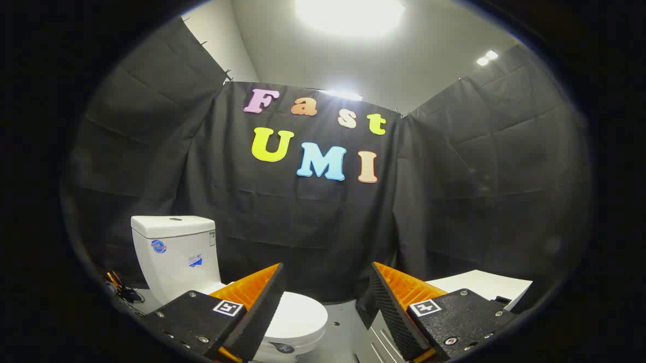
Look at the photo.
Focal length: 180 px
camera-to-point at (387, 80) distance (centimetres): 223
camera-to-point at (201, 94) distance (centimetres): 106
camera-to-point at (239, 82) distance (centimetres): 136
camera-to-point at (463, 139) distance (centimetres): 76
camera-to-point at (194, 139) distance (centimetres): 113
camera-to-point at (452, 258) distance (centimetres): 64
